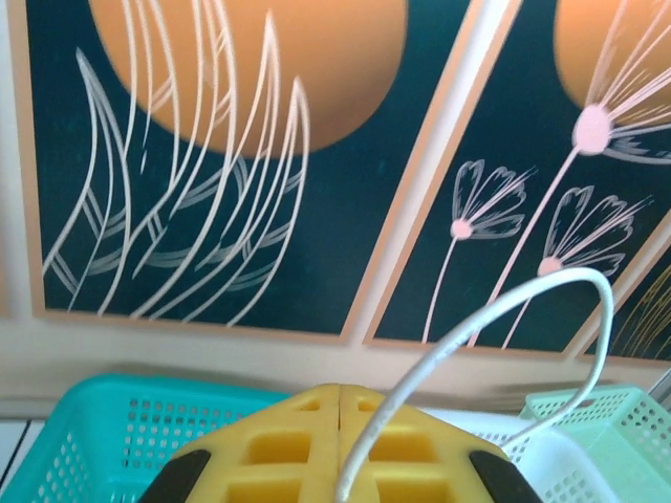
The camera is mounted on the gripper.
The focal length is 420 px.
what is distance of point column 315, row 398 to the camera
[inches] 3
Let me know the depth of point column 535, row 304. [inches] 21
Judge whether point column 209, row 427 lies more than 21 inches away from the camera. No.
